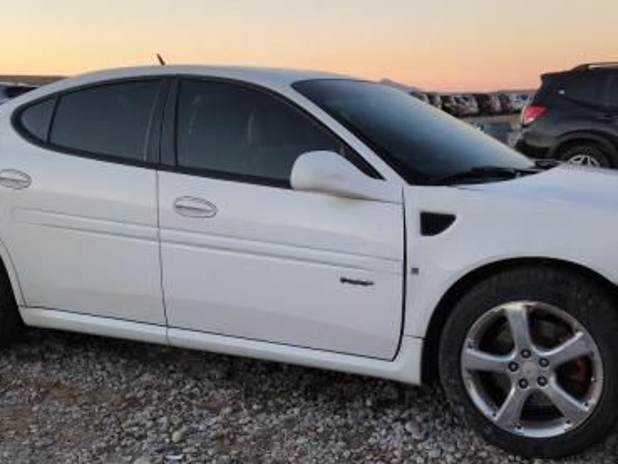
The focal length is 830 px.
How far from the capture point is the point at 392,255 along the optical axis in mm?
3341

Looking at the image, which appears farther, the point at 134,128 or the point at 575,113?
the point at 575,113

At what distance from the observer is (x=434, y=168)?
3584 mm

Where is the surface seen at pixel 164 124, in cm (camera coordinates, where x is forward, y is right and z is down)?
(396, -67, -50)

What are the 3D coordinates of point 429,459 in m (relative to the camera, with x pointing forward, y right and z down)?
(3.31, 0.49, 0.93)

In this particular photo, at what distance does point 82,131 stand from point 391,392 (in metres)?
1.99

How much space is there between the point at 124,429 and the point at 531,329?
1841 millimetres

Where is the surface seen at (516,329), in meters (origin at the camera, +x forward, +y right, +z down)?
(3.18, 0.81, 0.38)

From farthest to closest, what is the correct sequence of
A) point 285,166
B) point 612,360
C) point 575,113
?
point 575,113 → point 285,166 → point 612,360

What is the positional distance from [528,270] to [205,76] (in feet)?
5.93

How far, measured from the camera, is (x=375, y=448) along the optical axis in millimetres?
3438

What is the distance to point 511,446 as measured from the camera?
324cm

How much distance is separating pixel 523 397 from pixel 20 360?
8.97 ft

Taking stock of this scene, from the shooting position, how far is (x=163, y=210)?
149 inches

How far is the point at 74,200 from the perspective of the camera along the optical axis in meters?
4.03

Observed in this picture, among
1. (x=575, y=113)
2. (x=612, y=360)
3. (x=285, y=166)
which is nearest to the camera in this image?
(x=612, y=360)

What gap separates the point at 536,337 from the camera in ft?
10.5

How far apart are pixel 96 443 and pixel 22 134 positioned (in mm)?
1680

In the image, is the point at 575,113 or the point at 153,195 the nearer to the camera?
the point at 153,195

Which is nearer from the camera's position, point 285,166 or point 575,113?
point 285,166

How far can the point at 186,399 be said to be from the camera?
3983 millimetres

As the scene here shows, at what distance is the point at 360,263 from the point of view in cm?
339

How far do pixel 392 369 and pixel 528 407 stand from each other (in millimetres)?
579
